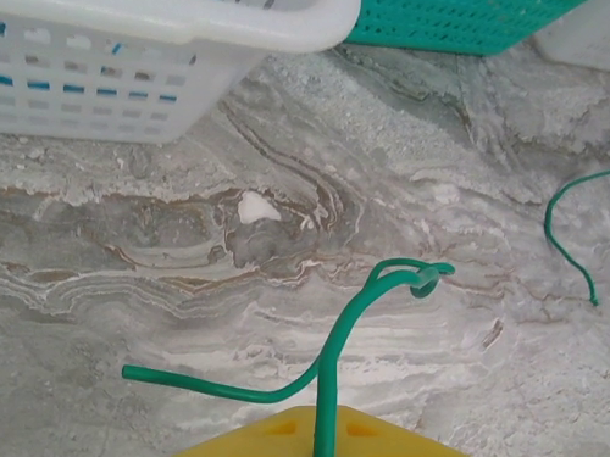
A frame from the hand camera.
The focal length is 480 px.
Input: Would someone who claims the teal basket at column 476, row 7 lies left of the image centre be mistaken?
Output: yes
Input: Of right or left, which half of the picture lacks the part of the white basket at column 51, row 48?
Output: right
